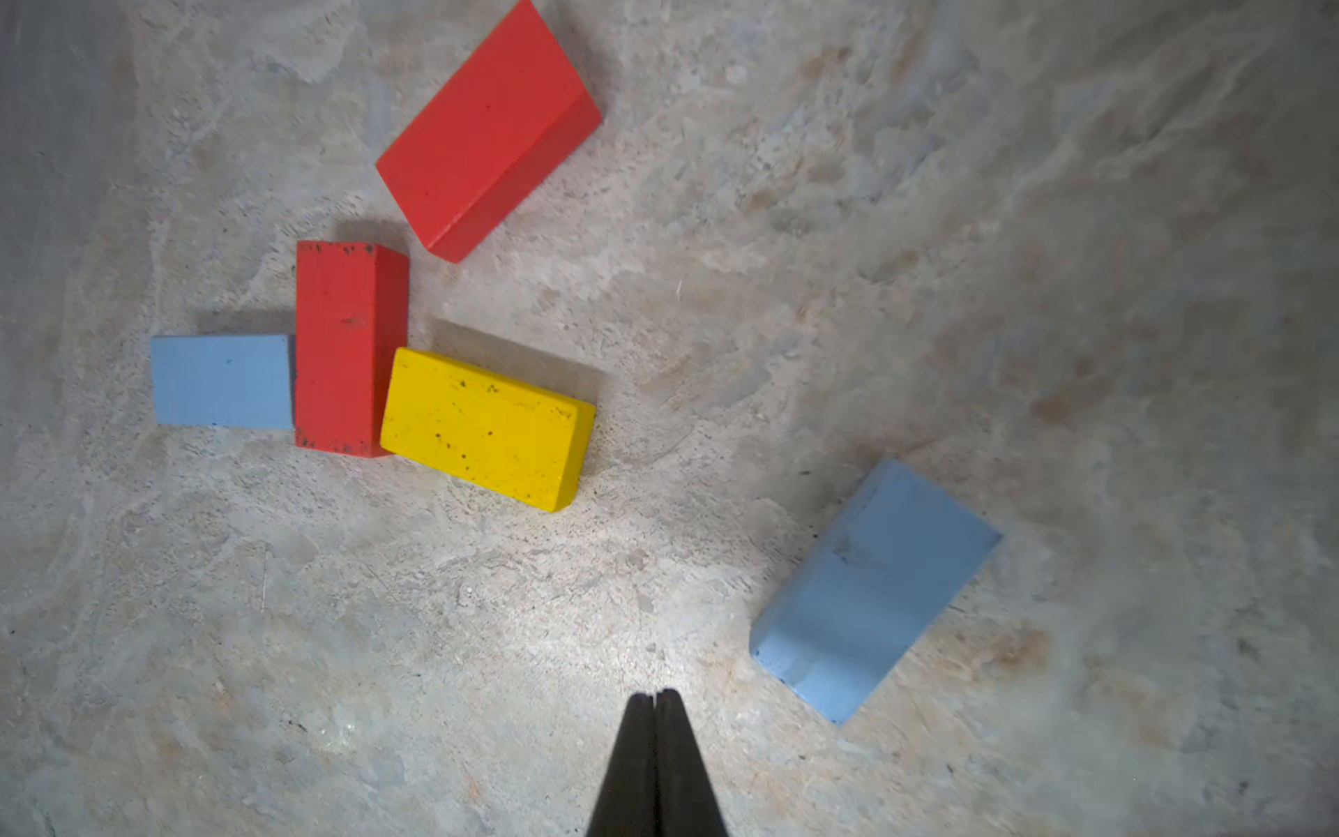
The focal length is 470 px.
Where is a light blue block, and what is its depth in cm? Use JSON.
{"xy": [220, 381], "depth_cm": 16.1}
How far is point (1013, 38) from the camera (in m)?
0.111
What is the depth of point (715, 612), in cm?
14.2
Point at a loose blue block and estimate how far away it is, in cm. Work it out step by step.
Location: (872, 586)
Edges: (789, 687), (946, 493)
Size in pixels = √((946 − 789)² + (687 − 493)²) = 250 px
Physical size ≈ 6.0 cm
Distance = focal length × physical size ÷ size in pixels = 470 × 6.0 ÷ 250 = 11.3 cm
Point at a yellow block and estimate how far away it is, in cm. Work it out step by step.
Location: (485, 427)
Edges: (467, 481), (501, 376)
Size in pixels = √((501 − 467)² + (481 − 376)²) = 110 px
Physical size ≈ 3.1 cm
Distance = focal length × physical size ÷ size in pixels = 470 × 3.1 ÷ 110 = 13.2 cm
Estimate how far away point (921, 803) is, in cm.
13.3
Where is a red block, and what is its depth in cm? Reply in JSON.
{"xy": [340, 347], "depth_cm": 14.8}
